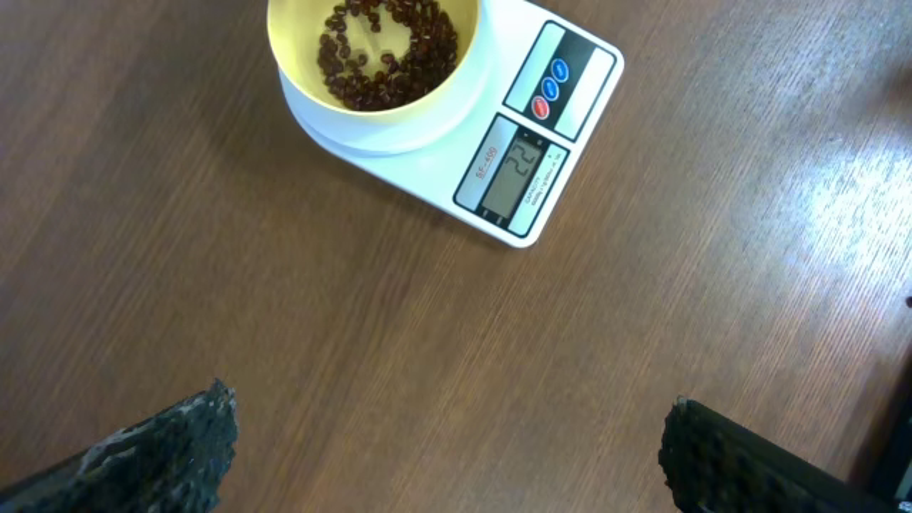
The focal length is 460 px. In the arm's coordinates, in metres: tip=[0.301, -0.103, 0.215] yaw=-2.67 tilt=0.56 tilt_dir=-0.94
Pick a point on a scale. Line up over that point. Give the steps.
Scale: pixel (479, 157)
Where the gripper would land: (488, 339)
Offset right in the image ≈ -0.004 m
Offset up in the image ≈ 0.121 m
Image right, in the arm's axes = (cos(yaw), sin(yaw)) = (cos(-2.67), sin(-2.67)) = (-0.891, -0.454)
Image up, in the arm's axes = (-sin(yaw), cos(yaw)) = (0.454, -0.891)
Move = offset right · image right + offset up · image up = -0.004 · (-0.891, -0.454) + 0.121 · (0.454, -0.891) = (0.058, -0.106) m
New position = tip + move = (0.301, -0.103) + (0.058, -0.106) = (0.359, -0.209) m
Length of the move = √(0.058² + (-0.106)²) = 0.121 m
Lined up already (within 0.02 m)? 0.121 ≥ 0.02, so no
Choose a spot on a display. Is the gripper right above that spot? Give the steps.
Display: pixel (523, 156)
Where the gripper would land: (488, 339)
Offset right in the image ≈ 0.024 m
Offset up in the image ≈ 0.122 m
Image right, in the arm's axes = (cos(yaw), sin(yaw)) = (cos(-2.67), sin(-2.67)) = (-0.891, -0.454)
Image up, in the arm's axes = (-sin(yaw), cos(yaw)) = (0.454, -0.891)
Move = offset right · image right + offset up · image up = 0.024 · (-0.891, -0.454) + 0.122 · (0.454, -0.891) = (0.034, -0.120) m
New position = tip + move = (0.301, -0.103) + (0.034, -0.120) = (0.335, -0.223) m
Length of the move = √(0.034² + (-0.120)²) = 0.125 m
Lined up (within 0.02 m)? 0.125 ≥ 0.02, so no
